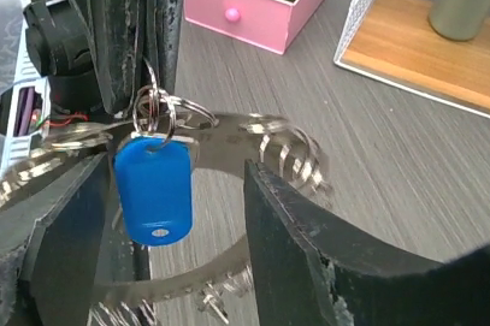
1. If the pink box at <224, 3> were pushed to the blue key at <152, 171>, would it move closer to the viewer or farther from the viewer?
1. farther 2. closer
2
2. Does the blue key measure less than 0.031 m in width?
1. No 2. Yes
2
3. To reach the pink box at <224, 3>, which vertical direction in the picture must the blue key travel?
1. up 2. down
1
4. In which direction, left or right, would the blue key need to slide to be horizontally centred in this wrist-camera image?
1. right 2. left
1
